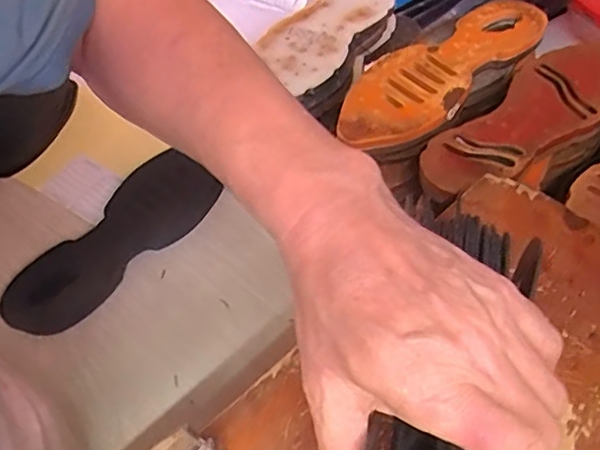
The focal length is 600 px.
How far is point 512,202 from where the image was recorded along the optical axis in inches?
16.57

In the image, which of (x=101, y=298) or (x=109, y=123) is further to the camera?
(x=109, y=123)

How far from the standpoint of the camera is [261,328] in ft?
1.980

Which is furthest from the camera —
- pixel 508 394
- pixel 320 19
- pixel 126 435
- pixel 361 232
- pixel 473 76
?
pixel 320 19

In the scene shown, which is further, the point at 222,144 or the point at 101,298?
the point at 101,298

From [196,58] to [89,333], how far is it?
0.392 meters

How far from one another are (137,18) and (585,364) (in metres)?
0.312

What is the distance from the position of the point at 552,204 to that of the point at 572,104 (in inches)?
8.24

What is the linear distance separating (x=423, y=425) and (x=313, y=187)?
0.357ft

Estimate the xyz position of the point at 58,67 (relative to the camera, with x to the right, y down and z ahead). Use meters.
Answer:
(-0.126, -0.083, 0.330)

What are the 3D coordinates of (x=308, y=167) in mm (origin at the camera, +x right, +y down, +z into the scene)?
(5, -26, 272)

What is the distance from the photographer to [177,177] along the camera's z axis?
693 millimetres

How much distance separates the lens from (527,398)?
9.20 inches

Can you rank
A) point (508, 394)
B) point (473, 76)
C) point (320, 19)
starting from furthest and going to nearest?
1. point (320, 19)
2. point (473, 76)
3. point (508, 394)

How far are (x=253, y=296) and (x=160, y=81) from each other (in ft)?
1.139

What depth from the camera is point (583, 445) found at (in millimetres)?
309

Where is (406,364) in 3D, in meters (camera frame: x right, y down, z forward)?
(0.041, 0.053, 0.229)

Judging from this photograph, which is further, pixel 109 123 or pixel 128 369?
pixel 109 123

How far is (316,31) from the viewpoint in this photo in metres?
0.721

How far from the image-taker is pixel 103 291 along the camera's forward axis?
0.641 metres

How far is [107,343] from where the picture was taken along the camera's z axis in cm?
60.8

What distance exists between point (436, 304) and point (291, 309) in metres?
0.376

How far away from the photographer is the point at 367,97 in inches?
23.31
